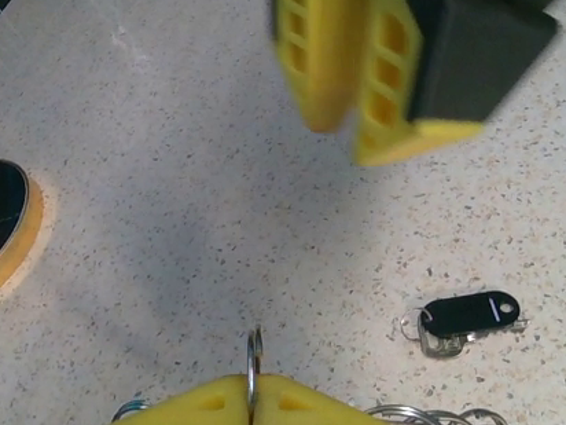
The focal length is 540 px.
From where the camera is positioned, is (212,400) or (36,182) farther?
(36,182)

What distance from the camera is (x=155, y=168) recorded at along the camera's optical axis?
1.397 ft

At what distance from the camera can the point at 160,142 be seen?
445 millimetres

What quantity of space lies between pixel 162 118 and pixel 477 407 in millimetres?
333

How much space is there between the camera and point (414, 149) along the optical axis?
16.5 cm

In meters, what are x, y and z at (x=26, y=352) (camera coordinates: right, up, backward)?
(-0.176, -0.096, -0.354)

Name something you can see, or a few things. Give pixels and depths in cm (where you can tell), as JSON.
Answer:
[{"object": "keyring", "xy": [253, 355]}, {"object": "black key", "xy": [471, 315], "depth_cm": 28.1}, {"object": "table", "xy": [217, 197], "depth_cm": 38.8}]

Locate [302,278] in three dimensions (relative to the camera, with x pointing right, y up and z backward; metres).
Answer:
(0.012, -0.040, -0.328)

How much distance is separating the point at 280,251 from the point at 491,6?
0.748 feet

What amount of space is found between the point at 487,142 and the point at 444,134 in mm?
207

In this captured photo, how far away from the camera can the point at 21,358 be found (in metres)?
0.353

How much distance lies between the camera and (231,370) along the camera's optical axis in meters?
0.305

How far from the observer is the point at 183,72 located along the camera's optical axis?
19.46 inches

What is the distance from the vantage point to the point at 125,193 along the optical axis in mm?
420

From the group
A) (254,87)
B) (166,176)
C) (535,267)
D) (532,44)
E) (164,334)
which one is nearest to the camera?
(532,44)

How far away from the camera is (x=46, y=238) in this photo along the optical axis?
0.416 meters

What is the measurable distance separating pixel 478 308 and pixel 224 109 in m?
0.259

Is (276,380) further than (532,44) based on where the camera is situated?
No
